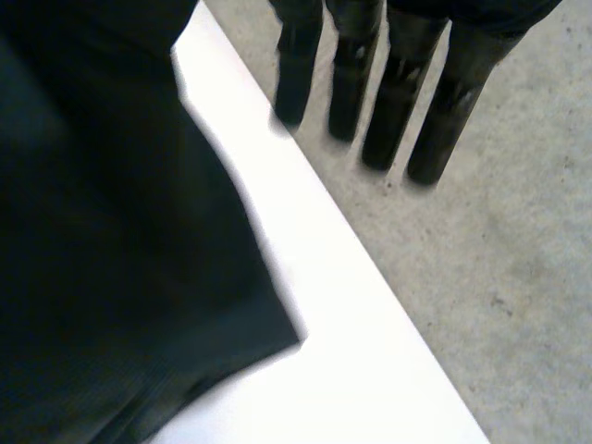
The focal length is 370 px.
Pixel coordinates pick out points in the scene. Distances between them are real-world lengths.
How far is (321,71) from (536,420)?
1.769 feet

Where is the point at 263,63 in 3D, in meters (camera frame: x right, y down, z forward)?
(-0.047, -0.246, 0.574)

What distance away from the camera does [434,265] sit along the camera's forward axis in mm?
484

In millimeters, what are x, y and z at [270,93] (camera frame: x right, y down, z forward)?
(-35, -196, 571)

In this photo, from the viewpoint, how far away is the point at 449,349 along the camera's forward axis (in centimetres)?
48.0

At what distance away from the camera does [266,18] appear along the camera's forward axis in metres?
0.569

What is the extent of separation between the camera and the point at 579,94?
0.414 m

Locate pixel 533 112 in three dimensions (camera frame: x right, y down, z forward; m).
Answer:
(0.288, -0.128, 0.432)

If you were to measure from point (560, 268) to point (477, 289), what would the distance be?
0.305ft

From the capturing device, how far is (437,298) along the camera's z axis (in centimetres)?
48.3

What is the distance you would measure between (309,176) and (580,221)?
1.085ft

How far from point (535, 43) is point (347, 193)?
28.8 cm

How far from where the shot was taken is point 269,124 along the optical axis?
518 mm

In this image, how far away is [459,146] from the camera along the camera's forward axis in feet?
1.529

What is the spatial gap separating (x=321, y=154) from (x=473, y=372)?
0.358 metres

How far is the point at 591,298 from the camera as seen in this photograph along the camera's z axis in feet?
1.366

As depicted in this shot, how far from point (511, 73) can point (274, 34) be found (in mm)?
339

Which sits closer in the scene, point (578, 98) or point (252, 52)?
point (578, 98)

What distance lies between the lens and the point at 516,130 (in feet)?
1.442
